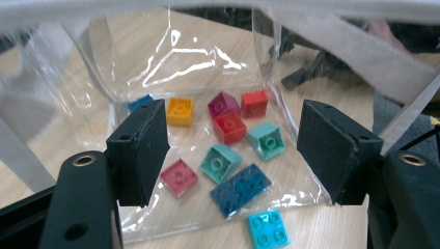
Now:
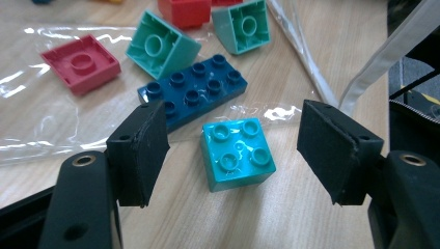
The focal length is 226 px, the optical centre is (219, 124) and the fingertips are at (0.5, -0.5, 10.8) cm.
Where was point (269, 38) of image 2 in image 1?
[284, 146]
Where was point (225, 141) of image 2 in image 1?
[261, 227]
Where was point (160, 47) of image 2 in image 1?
[220, 165]
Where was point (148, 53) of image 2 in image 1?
[213, 168]
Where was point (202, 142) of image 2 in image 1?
[248, 225]
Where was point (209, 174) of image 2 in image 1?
[253, 244]
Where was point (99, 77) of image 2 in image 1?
[188, 186]
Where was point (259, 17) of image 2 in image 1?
[277, 137]
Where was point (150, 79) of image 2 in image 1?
[215, 183]
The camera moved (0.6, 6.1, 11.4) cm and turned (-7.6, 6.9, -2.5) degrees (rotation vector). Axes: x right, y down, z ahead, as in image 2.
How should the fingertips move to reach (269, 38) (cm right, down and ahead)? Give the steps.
Match in image 1: (284, 146)
Lens distortion: small
Without the rotation = (284, 146) rotated by (7.6, -6.9, 2.5) degrees = (255, 118)
Shift in y = 118 − 38 = 80 px
Pixels from centre = 118 − 124 = -6 px
Depth = (focal length × move down − pixels from centre × move ahead) / shift = (226 × 6.1 − (-6) × 11.4) / 80 = (1378.6 − (-68.4)) / 80 = 1447 / 80 = 18.1 cm
Right of the camera = (x − centre x) × depth / focal length = (269 − 219) × 18.1 / 226 = 4.0 cm
Down from the camera = (y − centre y) × depth / focal length = (38 − 124) × 18.1 / 226 = -6.9 cm
Offset = (right, down, depth) − fingertips = (4.0, -6.9, 18.1) − (0.5, -0.5, 10.8) = (3.5, -6.4, 7.3) cm
Between the fingers? no
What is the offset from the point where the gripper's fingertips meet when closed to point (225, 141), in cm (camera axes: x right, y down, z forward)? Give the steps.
Match in image 1: (261, 227)
Lens distortion: small
Without the rotation = (261, 227) rotated by (7.6, -6.9, 2.5) degrees = (228, 193)
Shift in y = 193 − 141 = 52 px
Pixels from centre = 193 − 124 = 69 px
Depth = (focal length × move down − pixels from centre × move ahead) / shift = (226 × 6.1 − 69 × 11.4) / 52 = (1378.6 − 786.6) / 52 = 592 / 52 = 11.4 cm
Right of the camera = (x − centre x) × depth / focal length = (225 − 219) × 11.4 / 226 = 0.3 cm
Down from the camera = (y − centre y) × depth / focal length = (141 − 124) × 11.4 / 226 = 0.9 cm
Offset = (right, down, depth) − fingertips = (0.3, 0.9, 11.4) − (0.5, -0.5, 10.8) = (-0.2, 1.4, 0.6) cm
Between the fingers? maybe
